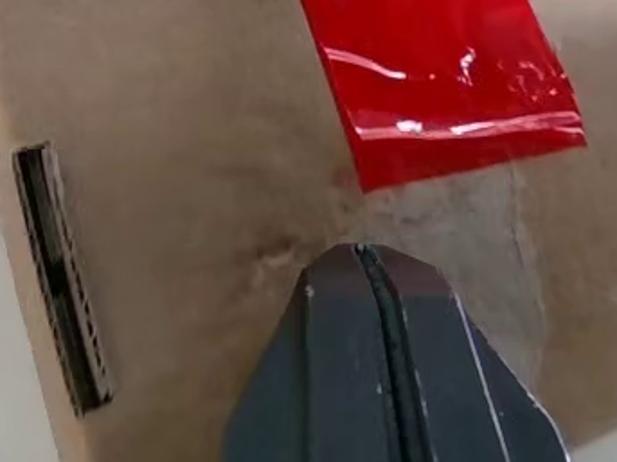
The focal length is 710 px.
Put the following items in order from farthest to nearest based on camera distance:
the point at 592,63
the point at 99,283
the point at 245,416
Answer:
the point at 592,63 → the point at 99,283 → the point at 245,416

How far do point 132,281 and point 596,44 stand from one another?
9.9 cm

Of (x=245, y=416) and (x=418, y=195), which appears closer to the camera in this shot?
(x=245, y=416)

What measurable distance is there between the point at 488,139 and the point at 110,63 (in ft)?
0.20

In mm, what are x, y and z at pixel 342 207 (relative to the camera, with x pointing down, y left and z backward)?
(-4, -5, -107)

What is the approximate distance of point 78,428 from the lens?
0.08 m

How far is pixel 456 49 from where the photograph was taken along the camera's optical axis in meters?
0.12

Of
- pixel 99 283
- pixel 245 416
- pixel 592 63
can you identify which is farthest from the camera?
pixel 592 63

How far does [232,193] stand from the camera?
101 millimetres

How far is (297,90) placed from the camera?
0.11 metres

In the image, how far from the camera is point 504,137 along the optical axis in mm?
120

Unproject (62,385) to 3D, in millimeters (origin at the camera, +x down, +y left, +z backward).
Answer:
(19, 30, -88)

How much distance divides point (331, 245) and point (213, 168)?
0.067ft

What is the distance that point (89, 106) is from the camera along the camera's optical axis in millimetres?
98

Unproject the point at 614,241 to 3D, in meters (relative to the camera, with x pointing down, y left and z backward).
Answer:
(0.002, -0.052, -0.121)

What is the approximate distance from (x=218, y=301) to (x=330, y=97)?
3.8cm

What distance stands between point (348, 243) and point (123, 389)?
3.4 cm

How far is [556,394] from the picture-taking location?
0.11 metres

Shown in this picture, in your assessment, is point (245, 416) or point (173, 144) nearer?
point (245, 416)

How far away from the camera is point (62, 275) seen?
0.09 metres

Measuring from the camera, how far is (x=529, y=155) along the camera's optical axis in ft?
0.40

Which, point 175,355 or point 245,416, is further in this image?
point 175,355

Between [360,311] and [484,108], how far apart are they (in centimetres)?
6.0
